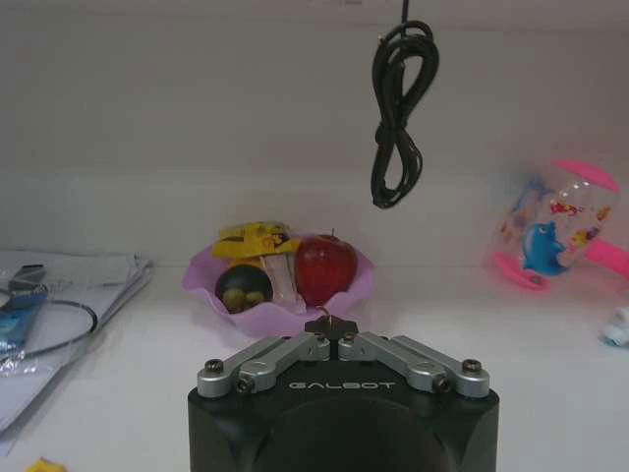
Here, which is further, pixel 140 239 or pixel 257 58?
pixel 140 239

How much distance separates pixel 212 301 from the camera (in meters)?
0.37

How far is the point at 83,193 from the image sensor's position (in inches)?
20.20

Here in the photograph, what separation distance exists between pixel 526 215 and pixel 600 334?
0.555ft

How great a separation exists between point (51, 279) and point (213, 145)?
253 millimetres

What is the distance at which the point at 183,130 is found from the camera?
492mm

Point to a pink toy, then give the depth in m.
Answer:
(560, 226), 0.469 m

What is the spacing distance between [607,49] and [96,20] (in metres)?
0.63

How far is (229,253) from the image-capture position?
44.0 cm

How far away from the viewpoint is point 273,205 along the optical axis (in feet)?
1.75

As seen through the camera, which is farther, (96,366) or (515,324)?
(515,324)

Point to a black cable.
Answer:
(402,118)

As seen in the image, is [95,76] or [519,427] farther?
[95,76]

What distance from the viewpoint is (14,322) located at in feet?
1.21

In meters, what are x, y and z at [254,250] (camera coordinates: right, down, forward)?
(-0.064, 0.012, 0.442)

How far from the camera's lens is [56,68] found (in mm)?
458

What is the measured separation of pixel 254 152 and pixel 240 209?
0.266ft

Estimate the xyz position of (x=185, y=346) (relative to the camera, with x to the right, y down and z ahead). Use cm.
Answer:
(-12.4, 10.7, 38.3)

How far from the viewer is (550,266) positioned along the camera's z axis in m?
0.49
